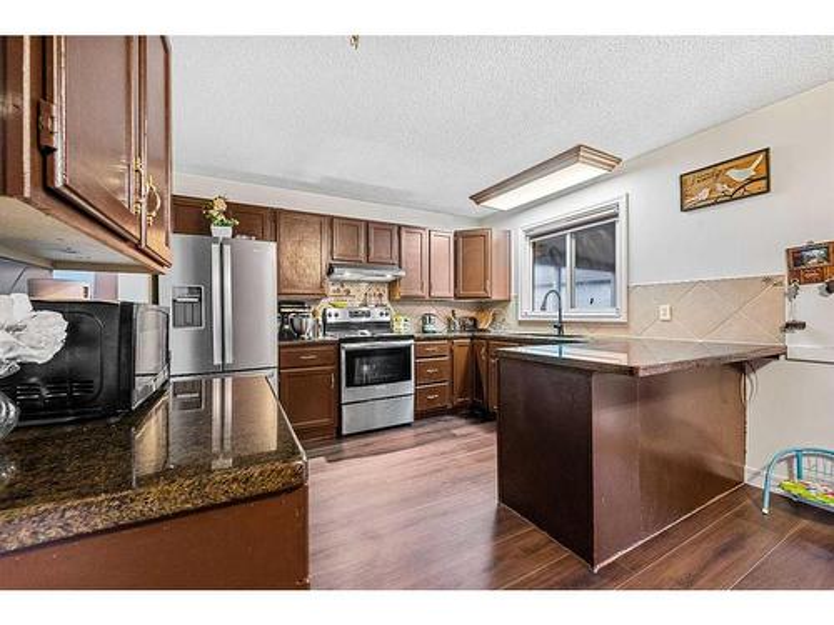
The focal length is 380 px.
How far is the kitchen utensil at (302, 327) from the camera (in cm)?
360.5
